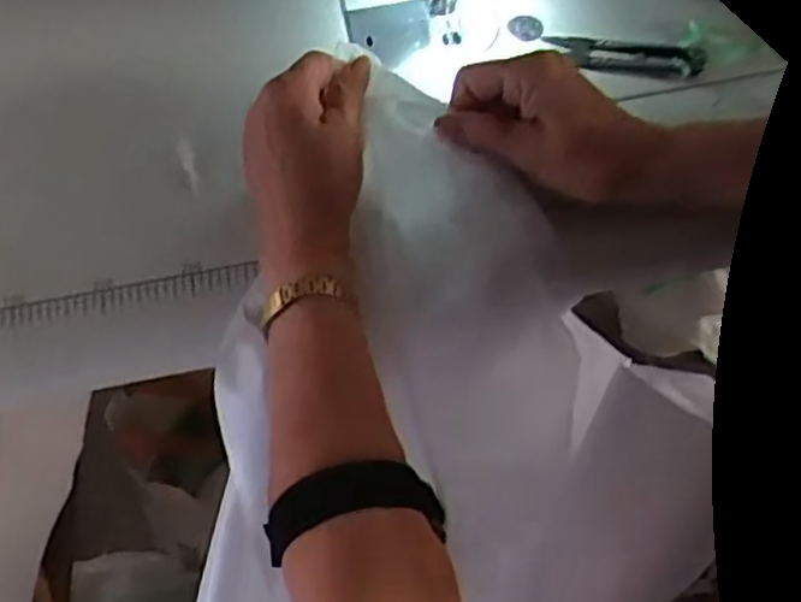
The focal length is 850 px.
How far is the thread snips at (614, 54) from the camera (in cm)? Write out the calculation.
Opposite edges: (542, 41), (706, 55)
True span ≈ 10.3 cm
Apparent span = √((706 - 542)² + (55 - 41)²) = 165 px
Depth = focal length × true span / apparent span = 850 × 10.3 / 165 = 53.1 cm
